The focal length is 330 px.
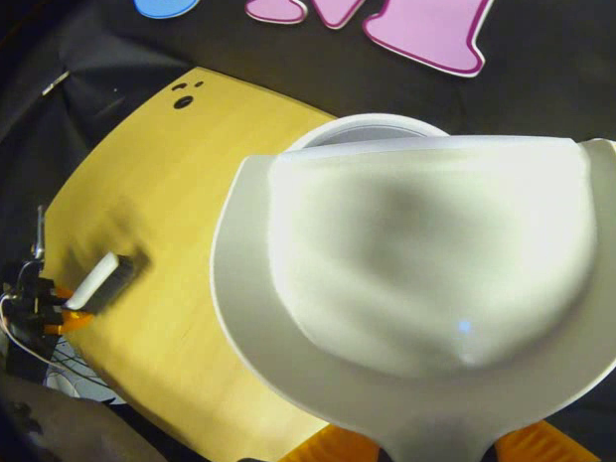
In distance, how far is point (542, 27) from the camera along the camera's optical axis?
0.175 m

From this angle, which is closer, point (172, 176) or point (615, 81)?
point (615, 81)

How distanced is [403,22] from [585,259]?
0.327m

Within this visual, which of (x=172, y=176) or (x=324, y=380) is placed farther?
(x=172, y=176)

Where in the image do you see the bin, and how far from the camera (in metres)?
(367, 130), 0.322 metres

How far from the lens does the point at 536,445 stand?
6.1cm

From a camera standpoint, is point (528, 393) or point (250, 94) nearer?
point (528, 393)

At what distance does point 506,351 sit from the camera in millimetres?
116

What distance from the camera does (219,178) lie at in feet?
2.010

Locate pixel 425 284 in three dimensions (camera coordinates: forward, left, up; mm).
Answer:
(147, -58, -30)

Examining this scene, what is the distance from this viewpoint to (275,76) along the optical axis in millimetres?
566

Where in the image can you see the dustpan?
(435,290)

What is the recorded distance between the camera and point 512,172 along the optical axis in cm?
13.7

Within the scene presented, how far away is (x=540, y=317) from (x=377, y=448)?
0.103m

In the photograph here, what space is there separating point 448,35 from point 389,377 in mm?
352

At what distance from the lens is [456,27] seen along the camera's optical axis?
0.786ft

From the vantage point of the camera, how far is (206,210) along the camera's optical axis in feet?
1.919

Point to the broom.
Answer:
(96, 280)

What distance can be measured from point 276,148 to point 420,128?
0.369 m

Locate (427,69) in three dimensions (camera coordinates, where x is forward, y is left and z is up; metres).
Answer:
(0.324, -0.122, 0.228)
